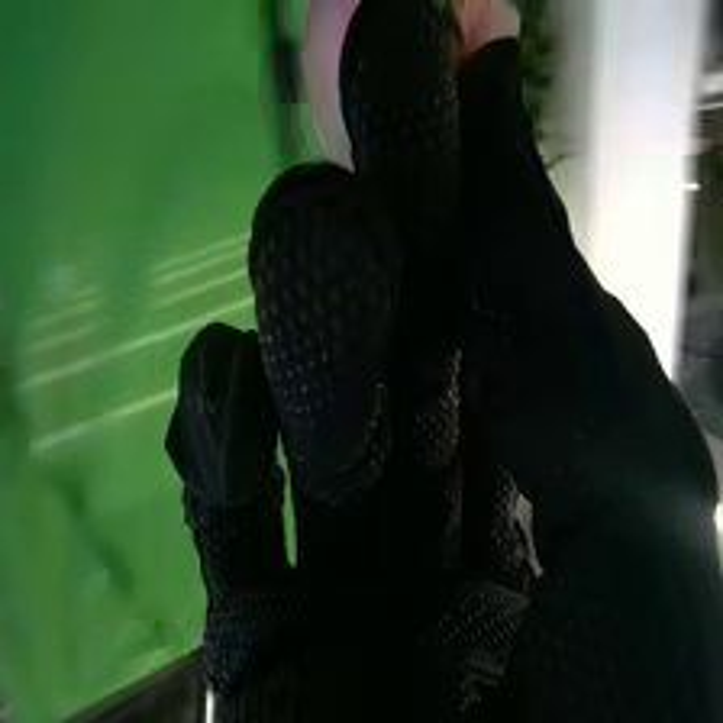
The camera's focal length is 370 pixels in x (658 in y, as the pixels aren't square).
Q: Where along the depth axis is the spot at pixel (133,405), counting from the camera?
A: 104.6cm
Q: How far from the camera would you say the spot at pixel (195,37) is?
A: 94.2cm
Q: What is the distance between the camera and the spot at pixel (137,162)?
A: 96.2cm
